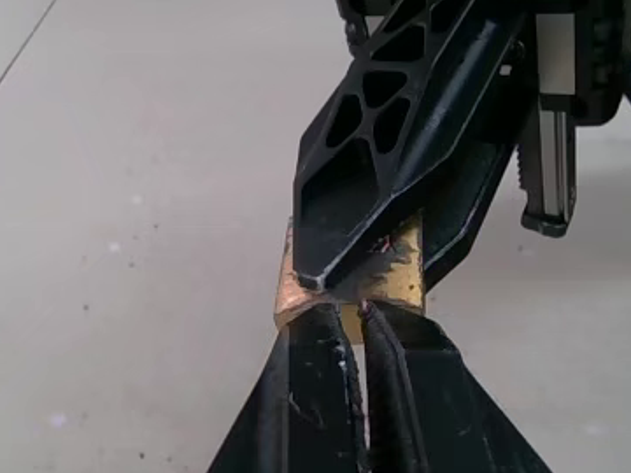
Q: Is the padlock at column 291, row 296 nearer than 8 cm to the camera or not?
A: no
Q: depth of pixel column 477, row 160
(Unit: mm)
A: approx. 140 mm
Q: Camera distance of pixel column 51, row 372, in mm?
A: approx. 249 mm
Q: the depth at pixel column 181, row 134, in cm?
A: approx. 37.5 cm
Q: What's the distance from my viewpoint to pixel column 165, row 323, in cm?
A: approx. 27.1 cm
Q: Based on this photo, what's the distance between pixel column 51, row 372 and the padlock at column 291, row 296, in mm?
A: approx. 176 mm
